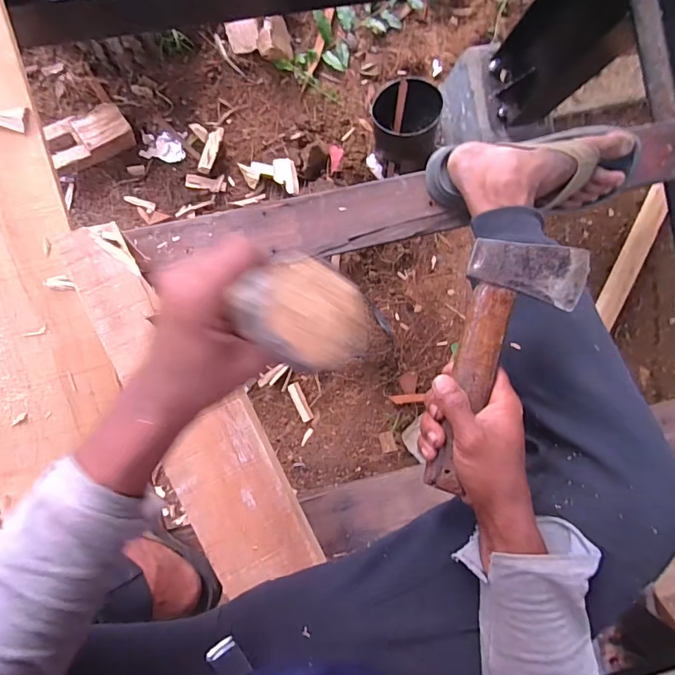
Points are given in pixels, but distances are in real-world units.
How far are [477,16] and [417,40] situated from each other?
0.26 metres

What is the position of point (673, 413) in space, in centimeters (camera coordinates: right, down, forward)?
(55.3, 12.5, 72.2)

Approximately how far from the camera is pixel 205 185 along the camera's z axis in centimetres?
141.1

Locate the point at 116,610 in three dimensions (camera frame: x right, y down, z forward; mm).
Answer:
(-239, 295, 474)

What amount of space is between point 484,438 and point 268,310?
0.838 ft

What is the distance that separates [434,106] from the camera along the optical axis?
51.36 inches

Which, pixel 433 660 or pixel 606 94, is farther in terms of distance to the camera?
pixel 606 94

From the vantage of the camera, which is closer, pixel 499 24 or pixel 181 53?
pixel 181 53

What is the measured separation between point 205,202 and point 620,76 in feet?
4.92

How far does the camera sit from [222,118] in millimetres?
1447

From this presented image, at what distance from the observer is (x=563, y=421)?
451mm

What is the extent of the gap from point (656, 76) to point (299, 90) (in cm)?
106.6

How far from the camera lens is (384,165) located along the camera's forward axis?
4.727ft

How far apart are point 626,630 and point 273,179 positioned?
174.7 centimetres

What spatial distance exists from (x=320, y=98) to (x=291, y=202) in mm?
1067

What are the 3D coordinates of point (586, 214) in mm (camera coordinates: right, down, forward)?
(889, -439, 1570)

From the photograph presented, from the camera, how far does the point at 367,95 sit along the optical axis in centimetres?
150.8

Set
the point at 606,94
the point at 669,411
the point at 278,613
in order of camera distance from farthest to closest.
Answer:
1. the point at 606,94
2. the point at 669,411
3. the point at 278,613

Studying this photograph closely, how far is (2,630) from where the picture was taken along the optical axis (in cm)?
24.6

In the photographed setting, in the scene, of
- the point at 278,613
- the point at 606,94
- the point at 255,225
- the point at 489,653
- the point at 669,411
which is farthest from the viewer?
the point at 606,94

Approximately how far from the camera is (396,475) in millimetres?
654

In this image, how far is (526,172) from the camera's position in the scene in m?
0.55

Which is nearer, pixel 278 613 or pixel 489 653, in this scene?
pixel 489 653
